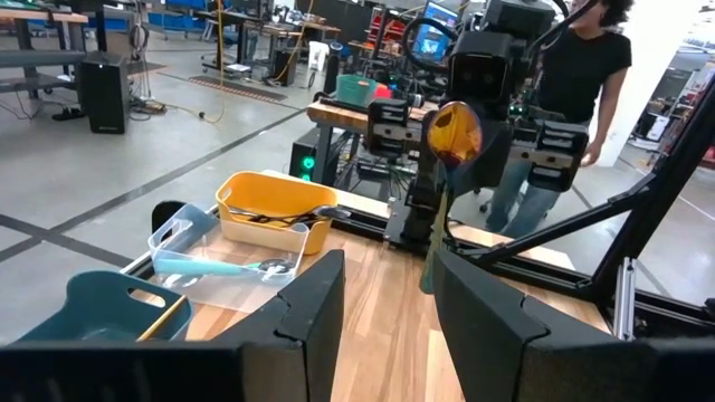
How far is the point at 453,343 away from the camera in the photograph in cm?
8.9

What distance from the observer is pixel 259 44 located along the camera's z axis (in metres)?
5.764

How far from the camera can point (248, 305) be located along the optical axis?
20.07 inches

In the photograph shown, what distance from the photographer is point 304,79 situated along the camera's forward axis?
603.8 centimetres

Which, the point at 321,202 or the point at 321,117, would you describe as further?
the point at 321,117

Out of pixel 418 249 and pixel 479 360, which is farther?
pixel 418 249

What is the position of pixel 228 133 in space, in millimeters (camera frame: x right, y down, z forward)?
(-1320, -708, 3629)

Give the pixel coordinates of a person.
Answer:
[581,78]

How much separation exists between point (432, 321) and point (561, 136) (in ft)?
1.181

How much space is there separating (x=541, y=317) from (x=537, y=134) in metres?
0.275

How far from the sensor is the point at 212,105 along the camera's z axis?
4370mm

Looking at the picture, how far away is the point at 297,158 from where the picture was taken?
89.15 inches

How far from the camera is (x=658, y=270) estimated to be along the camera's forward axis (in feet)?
9.160

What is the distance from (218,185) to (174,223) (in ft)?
7.229

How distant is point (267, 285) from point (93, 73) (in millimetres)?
3333

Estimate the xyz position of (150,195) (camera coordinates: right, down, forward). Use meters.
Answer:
(-1.364, -0.051, 2.341)

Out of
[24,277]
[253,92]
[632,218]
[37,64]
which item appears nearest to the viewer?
[632,218]

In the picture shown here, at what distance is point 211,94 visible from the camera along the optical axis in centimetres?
477.3
